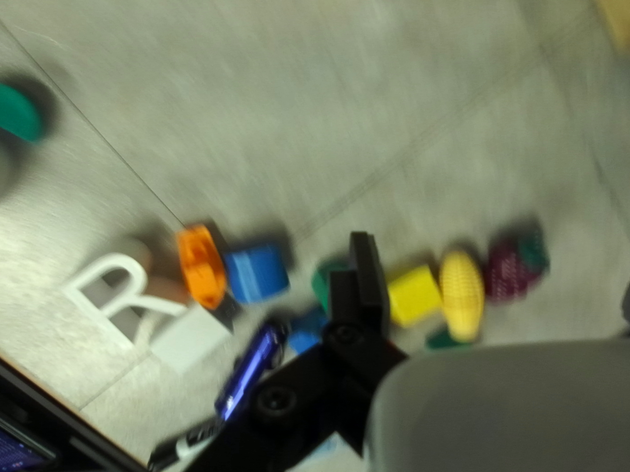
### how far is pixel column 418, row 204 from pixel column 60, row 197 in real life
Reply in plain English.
The vector from pixel column 60, row 197 to pixel column 418, row 204 has a length of 27.3 cm.

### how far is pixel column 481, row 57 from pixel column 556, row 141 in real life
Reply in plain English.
The vector from pixel column 556, row 141 to pixel column 481, row 57 has a length of 10.2 cm.

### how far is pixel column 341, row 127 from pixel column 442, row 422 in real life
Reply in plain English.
The vector from pixel column 442, row 422 to pixel column 341, row 127 has a length of 30.9 cm.

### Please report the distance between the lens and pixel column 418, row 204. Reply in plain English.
Pixel column 418, row 204 has a depth from the camera of 39.0 cm.

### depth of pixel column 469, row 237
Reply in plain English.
The estimated depth of pixel column 469, row 237 from the camera is 40.9 cm.

